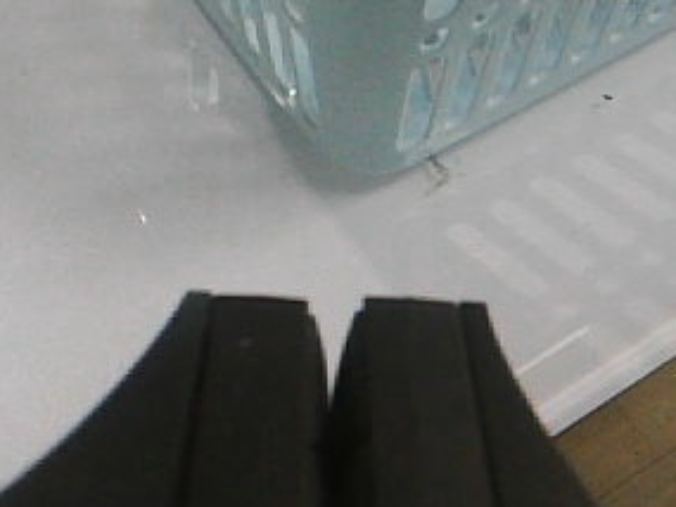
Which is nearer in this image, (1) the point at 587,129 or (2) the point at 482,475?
(2) the point at 482,475

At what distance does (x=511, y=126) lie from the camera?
440 millimetres

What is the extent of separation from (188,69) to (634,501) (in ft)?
2.88

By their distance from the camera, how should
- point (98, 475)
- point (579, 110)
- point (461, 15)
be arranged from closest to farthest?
point (98, 475)
point (461, 15)
point (579, 110)

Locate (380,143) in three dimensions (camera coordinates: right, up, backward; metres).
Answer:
(0.015, 0.038, -0.395)

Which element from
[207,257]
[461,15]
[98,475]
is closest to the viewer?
[98,475]

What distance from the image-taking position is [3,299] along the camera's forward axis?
40.5 cm

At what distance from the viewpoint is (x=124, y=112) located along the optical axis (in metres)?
0.44

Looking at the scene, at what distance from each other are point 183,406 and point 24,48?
39.2 centimetres

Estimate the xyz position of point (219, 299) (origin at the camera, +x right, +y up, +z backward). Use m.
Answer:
(-0.011, -0.004, -0.114)

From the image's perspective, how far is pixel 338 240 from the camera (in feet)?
1.37

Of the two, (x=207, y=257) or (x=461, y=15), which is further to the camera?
(x=207, y=257)

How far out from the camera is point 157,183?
1.402 ft

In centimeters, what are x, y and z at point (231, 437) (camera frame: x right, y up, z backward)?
(-0.8, -1.4, -9.2)

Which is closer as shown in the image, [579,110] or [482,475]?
[482,475]

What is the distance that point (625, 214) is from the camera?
423mm

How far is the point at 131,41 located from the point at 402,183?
12.6 cm

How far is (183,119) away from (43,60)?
0.212 ft

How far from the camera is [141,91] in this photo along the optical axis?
0.45 m

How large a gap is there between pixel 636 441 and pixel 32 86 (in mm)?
922

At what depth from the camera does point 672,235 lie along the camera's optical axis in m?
0.42

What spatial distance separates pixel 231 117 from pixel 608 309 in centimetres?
15.6

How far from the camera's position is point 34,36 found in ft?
1.51
